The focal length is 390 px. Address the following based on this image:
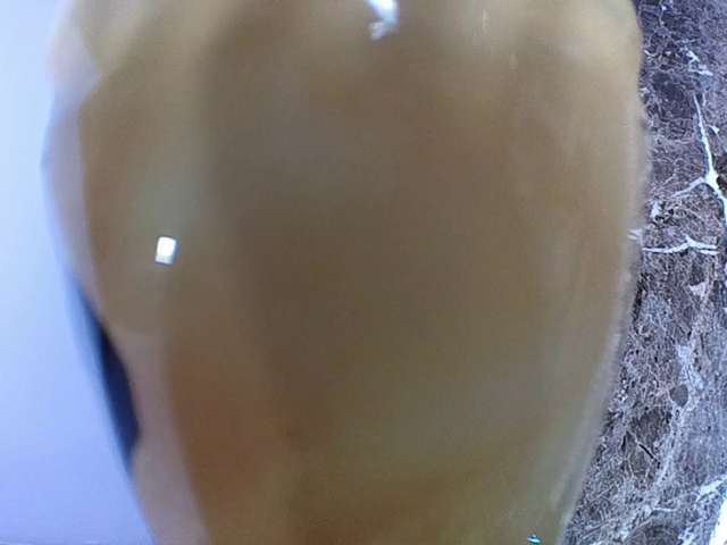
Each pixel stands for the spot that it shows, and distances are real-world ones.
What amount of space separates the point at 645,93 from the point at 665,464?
347 millimetres

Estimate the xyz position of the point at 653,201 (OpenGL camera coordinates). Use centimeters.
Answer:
(26.3, 6.4, -26.8)

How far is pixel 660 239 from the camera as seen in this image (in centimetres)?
25.7

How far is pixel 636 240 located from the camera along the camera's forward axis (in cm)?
27.2

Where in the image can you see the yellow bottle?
(352,295)

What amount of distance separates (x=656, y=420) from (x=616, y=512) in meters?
0.076

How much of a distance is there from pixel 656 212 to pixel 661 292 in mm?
72

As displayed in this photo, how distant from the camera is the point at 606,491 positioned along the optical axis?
0.222 m

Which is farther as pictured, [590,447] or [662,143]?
[662,143]

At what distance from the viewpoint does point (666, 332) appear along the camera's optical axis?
0.768 feet

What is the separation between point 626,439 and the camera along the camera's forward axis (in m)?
0.228

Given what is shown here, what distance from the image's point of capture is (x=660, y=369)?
0.750 ft

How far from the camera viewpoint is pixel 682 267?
23.8 cm

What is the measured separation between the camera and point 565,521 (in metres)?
0.232

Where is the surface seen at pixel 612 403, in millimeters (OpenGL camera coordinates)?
(201, -101, -245)

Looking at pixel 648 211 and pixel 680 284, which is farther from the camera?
pixel 648 211

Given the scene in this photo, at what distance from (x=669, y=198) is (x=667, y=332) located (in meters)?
0.119
